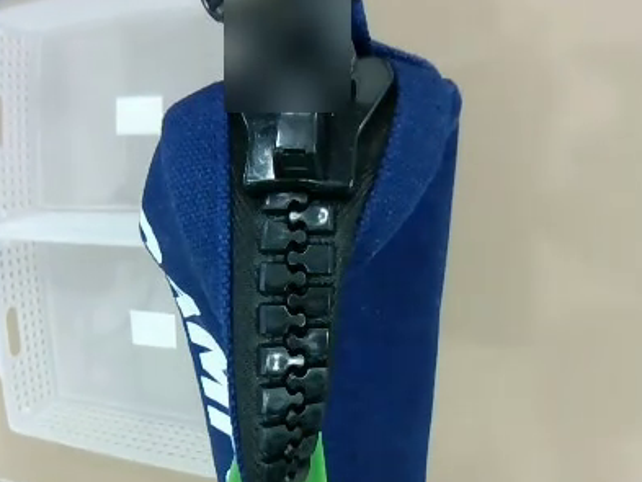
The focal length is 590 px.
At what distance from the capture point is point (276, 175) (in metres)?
0.105

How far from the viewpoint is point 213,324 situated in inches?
4.48

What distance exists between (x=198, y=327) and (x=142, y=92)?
460 mm

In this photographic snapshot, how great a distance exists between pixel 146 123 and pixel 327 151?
462 millimetres

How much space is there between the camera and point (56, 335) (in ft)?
1.954

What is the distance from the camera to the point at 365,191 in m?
0.111

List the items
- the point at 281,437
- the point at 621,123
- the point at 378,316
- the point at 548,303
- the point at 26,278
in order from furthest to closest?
the point at 26,278 → the point at 548,303 → the point at 621,123 → the point at 378,316 → the point at 281,437

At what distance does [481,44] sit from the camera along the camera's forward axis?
0.454 m

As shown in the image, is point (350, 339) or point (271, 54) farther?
point (350, 339)

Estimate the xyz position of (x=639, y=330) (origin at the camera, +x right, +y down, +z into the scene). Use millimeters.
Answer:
(276, 70, 457)

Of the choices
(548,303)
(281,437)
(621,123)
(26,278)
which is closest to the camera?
(281,437)

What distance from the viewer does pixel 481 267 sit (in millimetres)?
484

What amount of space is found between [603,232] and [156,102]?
0.408 meters

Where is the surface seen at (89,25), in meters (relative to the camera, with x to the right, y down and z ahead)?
(-0.222, -0.218, 0.528)

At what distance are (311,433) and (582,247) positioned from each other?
1.368 feet

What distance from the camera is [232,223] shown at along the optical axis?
10.7 centimetres

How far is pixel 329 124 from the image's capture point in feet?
0.356

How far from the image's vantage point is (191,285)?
11.6 centimetres

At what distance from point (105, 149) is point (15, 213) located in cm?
11.3

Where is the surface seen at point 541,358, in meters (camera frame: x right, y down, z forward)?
(0.192, 0.097, 0.482)

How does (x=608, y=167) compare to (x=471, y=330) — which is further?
(x=471, y=330)

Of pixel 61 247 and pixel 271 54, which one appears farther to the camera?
pixel 61 247

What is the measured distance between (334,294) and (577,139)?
0.411 metres
